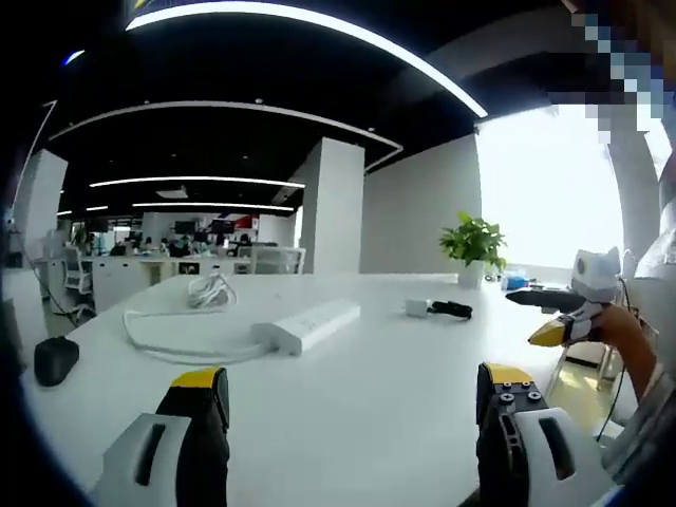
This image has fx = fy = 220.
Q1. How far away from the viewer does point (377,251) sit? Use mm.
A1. The distance between the lens and point (377,251) is 3637 mm.

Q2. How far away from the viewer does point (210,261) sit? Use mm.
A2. The distance between the lens and point (210,261) is 2120 mm.

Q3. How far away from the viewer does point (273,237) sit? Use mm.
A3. The distance between the lens and point (273,237) is 5149 mm.

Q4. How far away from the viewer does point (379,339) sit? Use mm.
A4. The distance between the lens and point (379,339) is 312 mm.

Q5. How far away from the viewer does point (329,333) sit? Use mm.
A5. The distance between the lens and point (329,333) is 321 mm.

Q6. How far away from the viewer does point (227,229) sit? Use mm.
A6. The distance between the lens and point (227,229) is 4710 mm.

